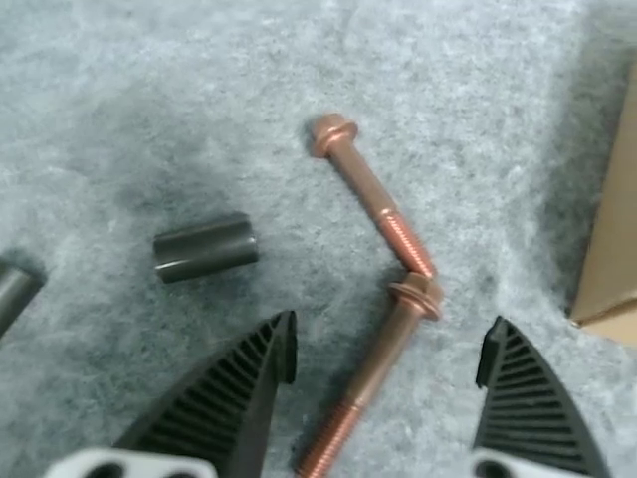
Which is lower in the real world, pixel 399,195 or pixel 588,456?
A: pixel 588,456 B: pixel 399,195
B
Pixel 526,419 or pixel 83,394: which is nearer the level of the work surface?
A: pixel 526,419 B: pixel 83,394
B
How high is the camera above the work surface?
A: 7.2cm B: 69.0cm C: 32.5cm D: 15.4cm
D
